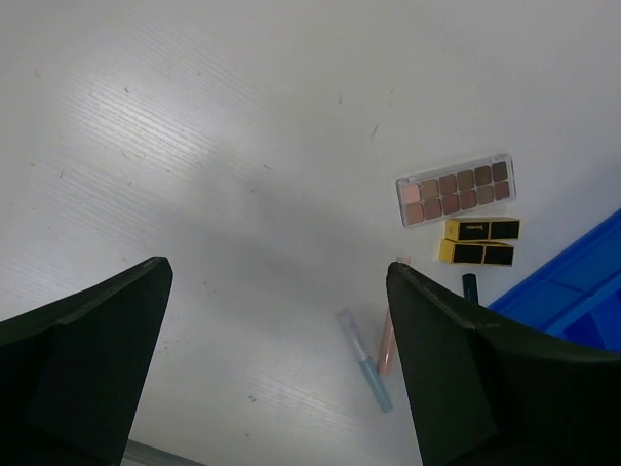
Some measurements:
quick check: the dark pencil at (x=468, y=286) left or right of the tool tip Answer: right
Is the pink pencil at (x=386, y=338) sitting left or right of the fingertips? Answer: right
Is the teal pencil at (x=364, y=361) left or right of the robot hand? Answer: right
How far forward must the end effector still travel before its fingertips draw even with the dark pencil at (x=468, y=286)? Roughly is fine. Write numbers in words. Answer: one hundred forty-four millimetres
